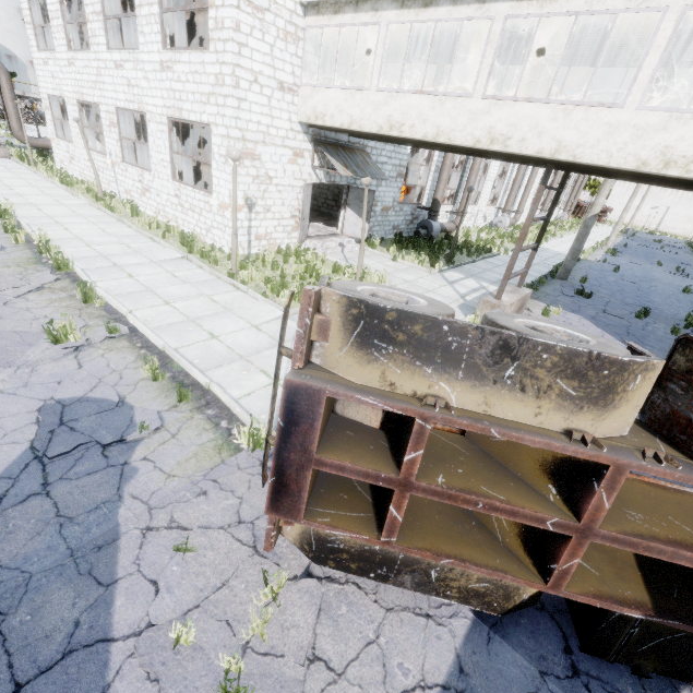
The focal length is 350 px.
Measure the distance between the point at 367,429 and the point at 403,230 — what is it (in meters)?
19.0

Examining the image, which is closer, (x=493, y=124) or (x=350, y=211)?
(x=493, y=124)

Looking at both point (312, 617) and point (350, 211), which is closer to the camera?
point (312, 617)

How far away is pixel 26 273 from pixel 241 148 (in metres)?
6.86

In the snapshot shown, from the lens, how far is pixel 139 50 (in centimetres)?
1256

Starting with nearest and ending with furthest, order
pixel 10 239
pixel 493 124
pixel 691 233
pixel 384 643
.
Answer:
pixel 384 643
pixel 493 124
pixel 10 239
pixel 691 233

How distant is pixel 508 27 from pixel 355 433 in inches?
516

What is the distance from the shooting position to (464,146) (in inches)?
376

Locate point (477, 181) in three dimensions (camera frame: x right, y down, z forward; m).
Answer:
(10.38, -13.05, 27.70)

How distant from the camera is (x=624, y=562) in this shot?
3412 millimetres

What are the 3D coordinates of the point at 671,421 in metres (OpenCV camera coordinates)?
(2.85, 0.66, 3.06)

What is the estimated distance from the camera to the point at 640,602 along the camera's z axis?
301cm

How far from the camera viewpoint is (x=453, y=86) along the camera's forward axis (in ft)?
58.0

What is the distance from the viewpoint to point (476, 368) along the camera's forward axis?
2737 millimetres

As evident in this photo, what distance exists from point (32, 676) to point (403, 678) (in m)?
2.98

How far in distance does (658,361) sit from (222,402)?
18.0ft

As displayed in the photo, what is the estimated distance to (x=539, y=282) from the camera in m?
16.1

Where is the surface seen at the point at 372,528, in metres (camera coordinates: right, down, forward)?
(0.24, 1.68, 3.21)

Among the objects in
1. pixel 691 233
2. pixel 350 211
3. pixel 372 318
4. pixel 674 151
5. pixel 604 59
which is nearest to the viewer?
pixel 372 318

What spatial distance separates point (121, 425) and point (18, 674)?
272 cm

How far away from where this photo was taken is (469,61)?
11.4m

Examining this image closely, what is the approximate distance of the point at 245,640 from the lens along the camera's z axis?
3076 mm

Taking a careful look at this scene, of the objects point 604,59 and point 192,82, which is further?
point 192,82
